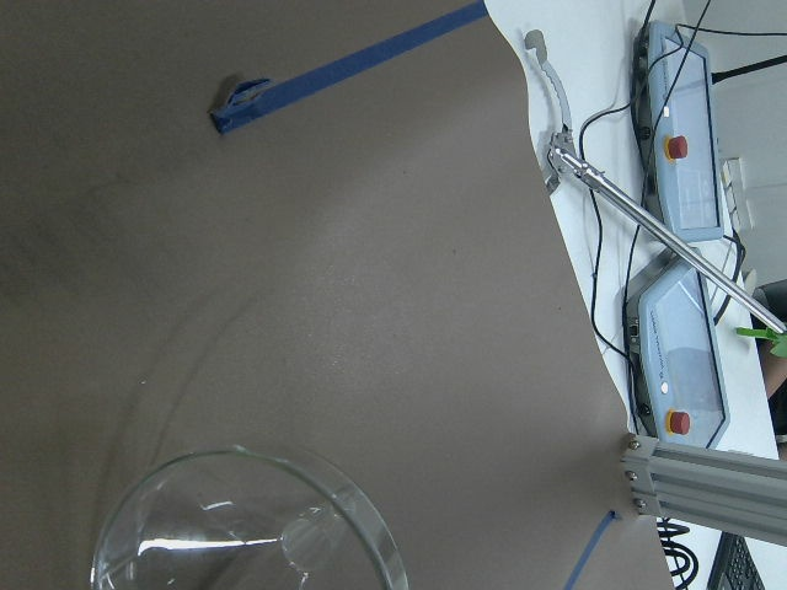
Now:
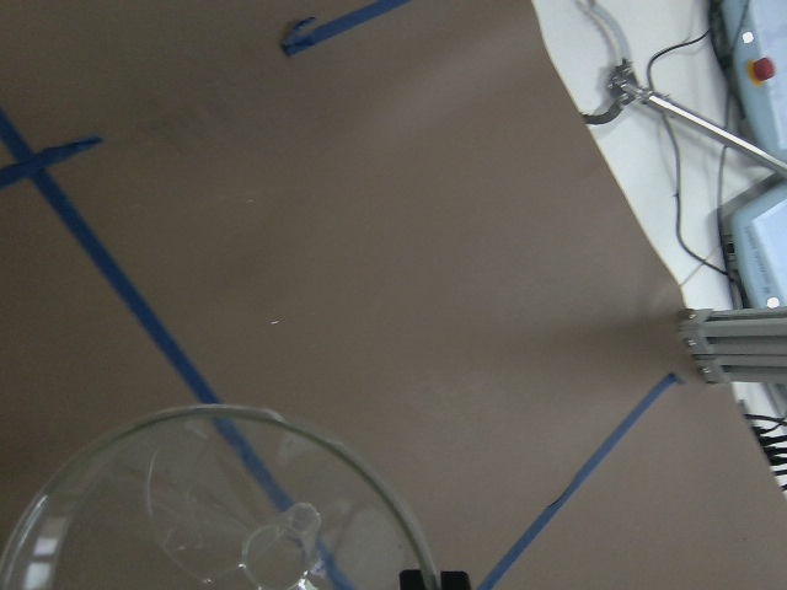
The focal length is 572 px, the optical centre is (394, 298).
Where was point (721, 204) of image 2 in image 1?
[627, 283]
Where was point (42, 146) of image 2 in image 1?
out of view
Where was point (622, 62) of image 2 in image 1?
[563, 128]
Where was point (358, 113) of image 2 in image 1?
[316, 225]
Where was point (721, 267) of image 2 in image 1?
[622, 349]
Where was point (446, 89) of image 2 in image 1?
[425, 186]
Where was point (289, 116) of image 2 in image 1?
[216, 233]
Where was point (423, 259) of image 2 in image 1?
[386, 429]
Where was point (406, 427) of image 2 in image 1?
out of view
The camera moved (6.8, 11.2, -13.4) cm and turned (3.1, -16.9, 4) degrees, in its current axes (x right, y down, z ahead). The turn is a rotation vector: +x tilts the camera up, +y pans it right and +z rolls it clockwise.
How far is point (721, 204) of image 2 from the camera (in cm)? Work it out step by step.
In image 1: (627, 283)
Lens distortion: small
With the camera's turn undone = (627, 283) rotated by (-3.1, 16.9, -4) degrees = (857, 288)
Parallax in x = 857 - 721 = 136 px
Pixels from centre = 857 - 394 = 463 px
Depth = (focal length * move right - pixels from centre * move ahead) / parallax = (572 * 6.8 - 463 * (-13.4)) / 136 = (3889.6 - (-6204.2)) / 136 = 10093.8 / 136 = 74.2 cm
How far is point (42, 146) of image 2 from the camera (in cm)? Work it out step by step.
In image 1: out of view, so can't triangulate
Depth by eye: about 32.1 cm
